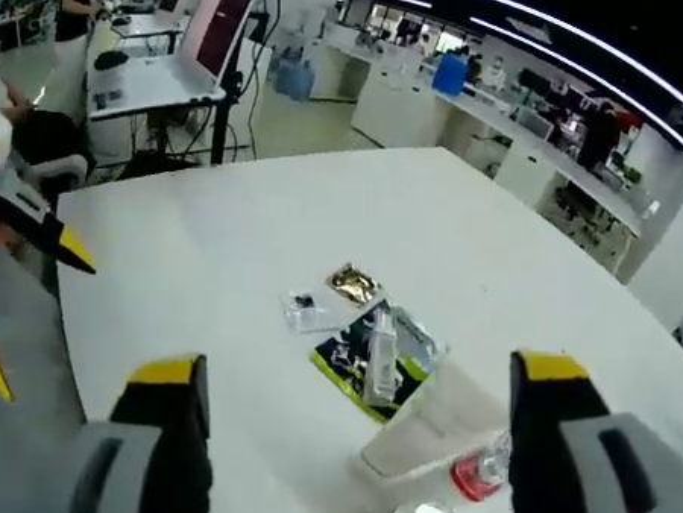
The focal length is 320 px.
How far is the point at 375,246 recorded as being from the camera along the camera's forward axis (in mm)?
535

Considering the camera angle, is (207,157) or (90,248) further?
(207,157)

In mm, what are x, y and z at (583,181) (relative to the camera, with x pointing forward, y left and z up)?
(1876, -1857, 517)

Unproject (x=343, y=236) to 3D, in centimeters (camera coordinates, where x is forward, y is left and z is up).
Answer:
(53.3, -0.4, 3.4)

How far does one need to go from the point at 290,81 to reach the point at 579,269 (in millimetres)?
3504

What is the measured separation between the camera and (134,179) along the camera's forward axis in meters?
0.465

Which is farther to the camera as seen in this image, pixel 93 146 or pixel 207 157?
pixel 207 157

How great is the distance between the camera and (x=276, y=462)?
0.249 metres

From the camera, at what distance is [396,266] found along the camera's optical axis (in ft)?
1.679

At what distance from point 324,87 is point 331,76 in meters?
0.163

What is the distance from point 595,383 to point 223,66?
2.897ft

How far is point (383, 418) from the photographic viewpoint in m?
0.310

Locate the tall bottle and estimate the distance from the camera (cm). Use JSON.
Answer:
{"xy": [383, 361], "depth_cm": 33.2}

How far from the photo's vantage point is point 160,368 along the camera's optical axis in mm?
90

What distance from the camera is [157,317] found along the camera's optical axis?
31.6 cm

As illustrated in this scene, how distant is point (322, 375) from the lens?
0.335 meters

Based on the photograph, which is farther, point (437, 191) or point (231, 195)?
point (437, 191)

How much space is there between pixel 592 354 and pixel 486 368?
29.5 cm
